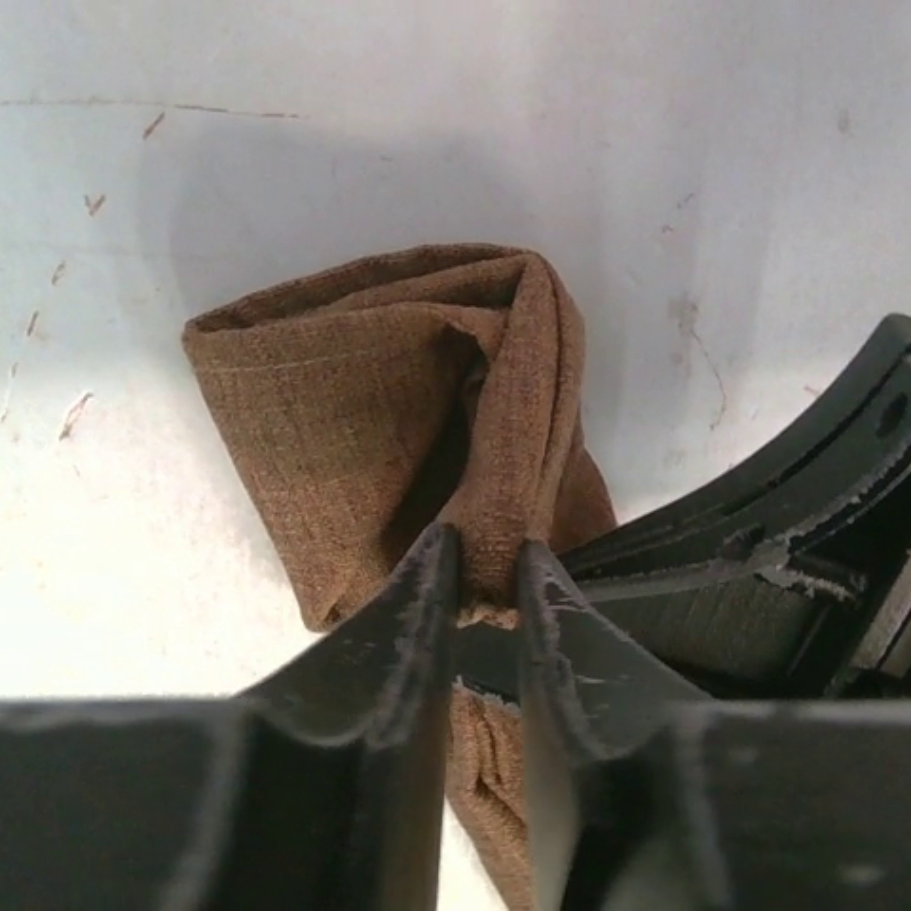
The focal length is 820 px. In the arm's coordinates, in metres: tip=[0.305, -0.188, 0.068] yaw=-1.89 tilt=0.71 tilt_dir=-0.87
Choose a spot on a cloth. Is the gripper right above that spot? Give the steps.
Cloth: pixel (388, 371)
Where the gripper would land: (487, 556)
Gap right in the image ≈ -0.009 m
Gap up in the image ≈ 0.031 m
Image right, in the arm's axes = (cos(yaw), sin(yaw)) = (cos(-1.89), sin(-1.89)) = (-0.314, -0.949)
Image up, in the arm's axes = (-sin(yaw), cos(yaw)) = (0.949, -0.314)
Move = gap right · image right + gap up · image up = -0.009 · (-0.314, -0.949) + 0.031 · (0.949, -0.314) = (0.032, -0.001) m
New position = tip + move = (0.305, -0.188) + (0.032, -0.001) = (0.337, -0.189) m
Length of the move = √(0.032² + (-0.001)²) = 0.032 m
Lined up (within 0.02 m)? 0.032 ≥ 0.02, so no
